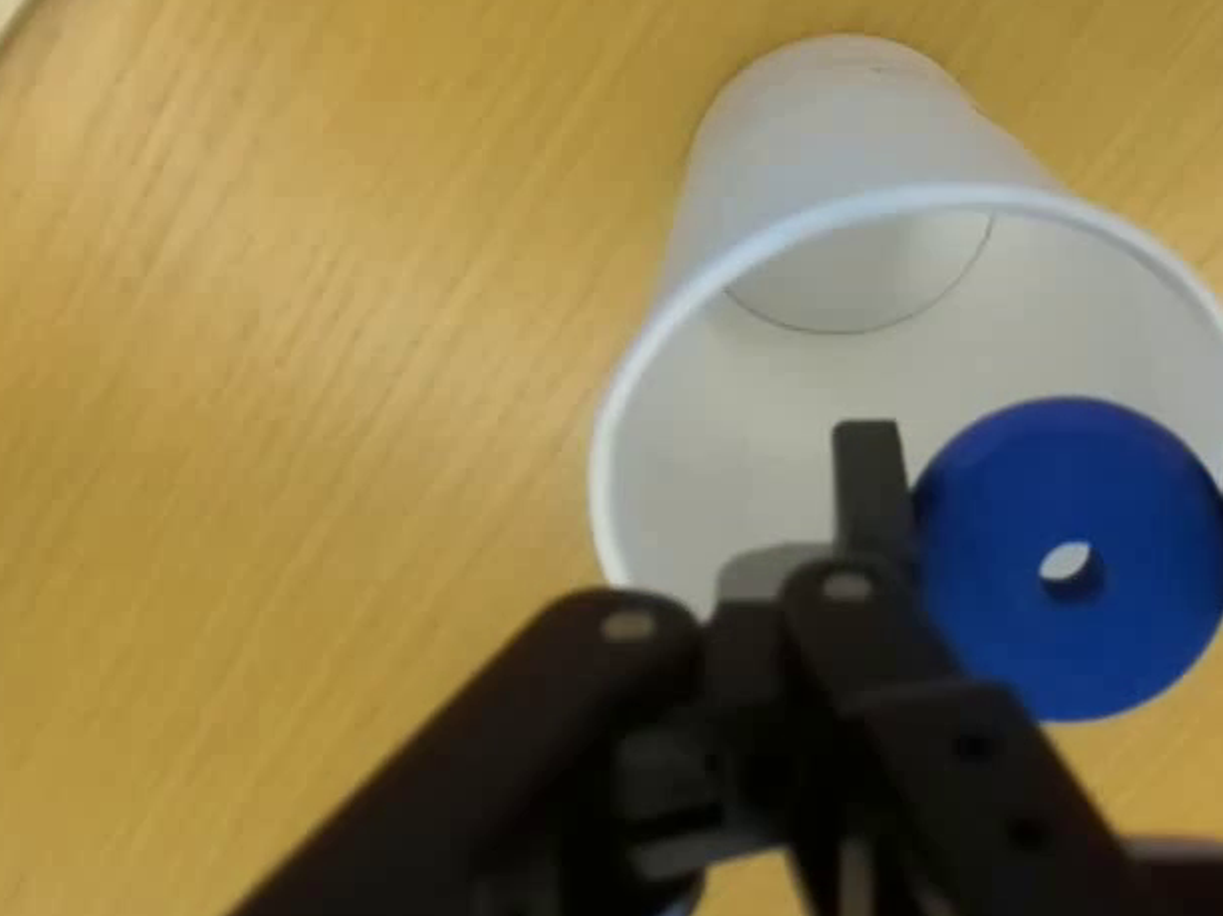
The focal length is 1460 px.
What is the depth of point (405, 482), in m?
0.309
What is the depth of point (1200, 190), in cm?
29.5
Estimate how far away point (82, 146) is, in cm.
26.7
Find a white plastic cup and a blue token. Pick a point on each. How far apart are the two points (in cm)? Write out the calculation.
White plastic cup: at (831, 118), depth ≈ 21.1 cm
Blue token: at (1060, 476), depth ≈ 16.2 cm
Gap across the image ≈ 5.3 cm
Depth gap = 21.1 - 16.2 = 4.9 cm
Straight-line distance = √(gap across the image² + depth gap²) = √(5.3² + 4.9²) = 7.2 cm
